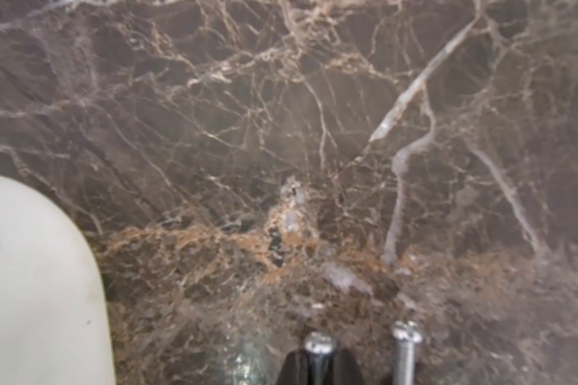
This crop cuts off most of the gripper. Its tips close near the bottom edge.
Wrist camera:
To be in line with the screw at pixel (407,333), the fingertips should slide 28 mm right.
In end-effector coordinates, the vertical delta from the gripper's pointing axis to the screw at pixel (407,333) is 8 mm up.
